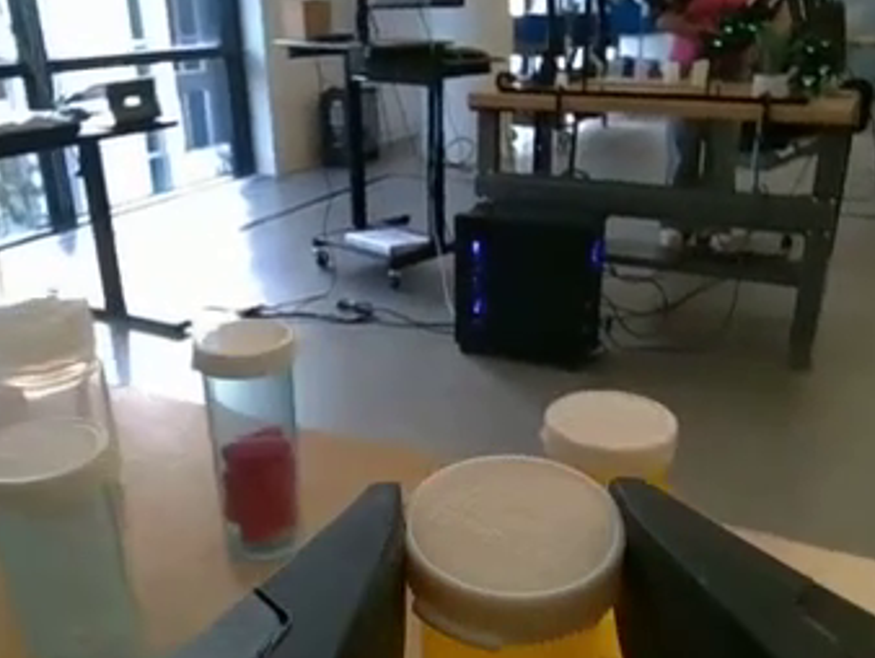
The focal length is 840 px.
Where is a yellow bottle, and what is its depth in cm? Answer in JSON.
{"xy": [513, 521], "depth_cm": 10.0}
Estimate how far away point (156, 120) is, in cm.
287.0
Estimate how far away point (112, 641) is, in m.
0.176
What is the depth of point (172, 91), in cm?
492.8
